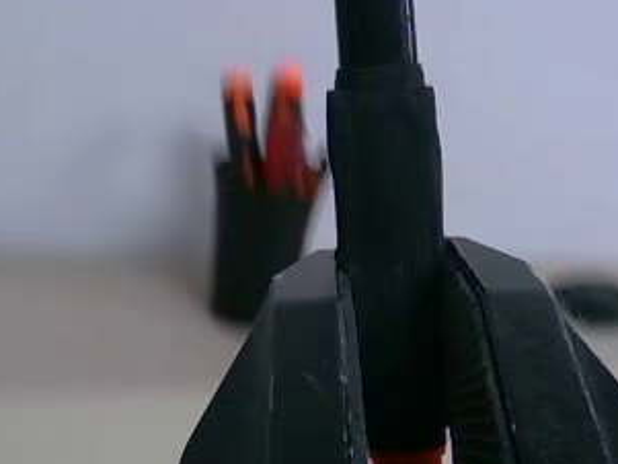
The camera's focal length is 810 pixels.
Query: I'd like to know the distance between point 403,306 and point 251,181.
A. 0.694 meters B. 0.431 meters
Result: B.
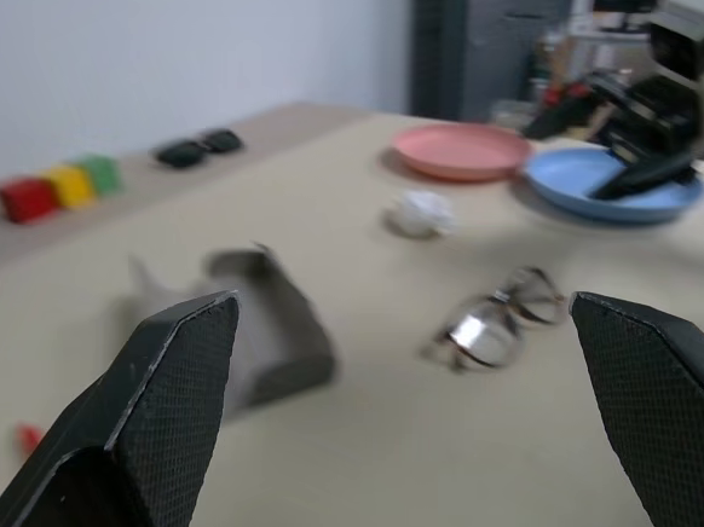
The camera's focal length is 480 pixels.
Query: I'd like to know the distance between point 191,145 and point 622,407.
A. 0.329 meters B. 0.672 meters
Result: B.
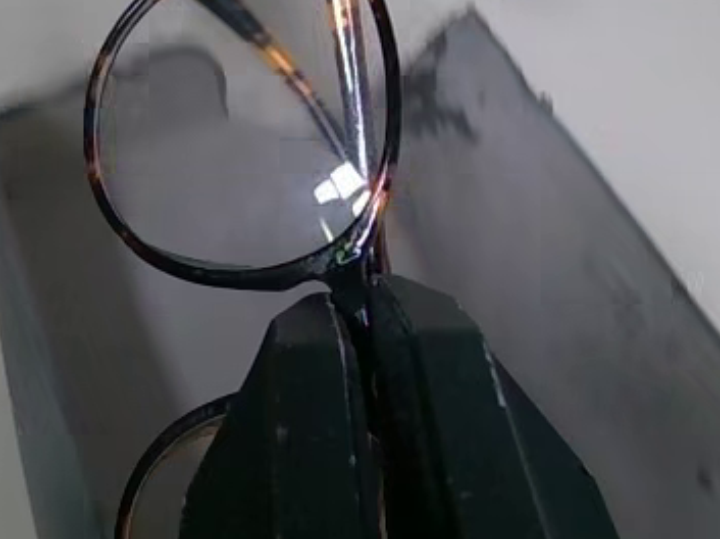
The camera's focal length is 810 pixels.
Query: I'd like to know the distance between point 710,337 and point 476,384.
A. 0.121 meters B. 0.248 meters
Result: A.
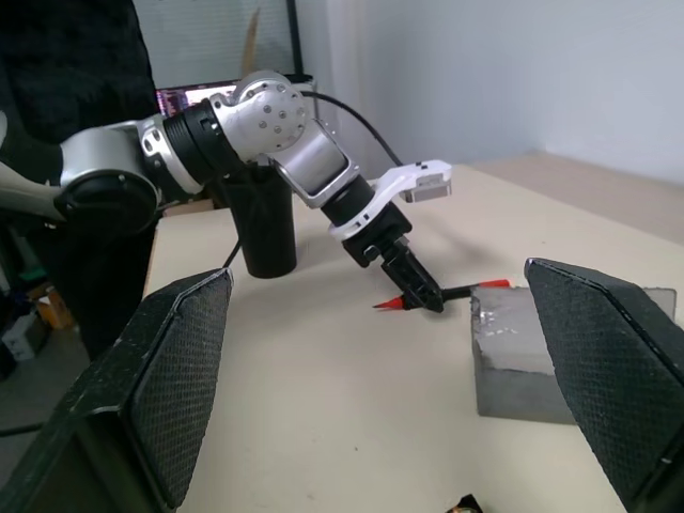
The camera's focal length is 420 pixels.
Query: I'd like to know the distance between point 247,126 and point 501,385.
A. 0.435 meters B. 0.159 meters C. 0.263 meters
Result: C.
